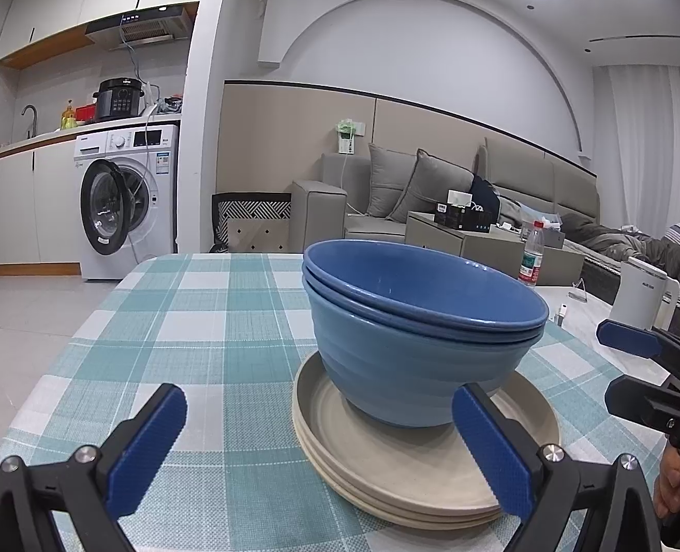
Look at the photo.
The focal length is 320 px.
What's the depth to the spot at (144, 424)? 3.1 inches
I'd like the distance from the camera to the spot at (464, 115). 85.9 inches
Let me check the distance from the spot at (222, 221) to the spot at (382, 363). 81.7 inches
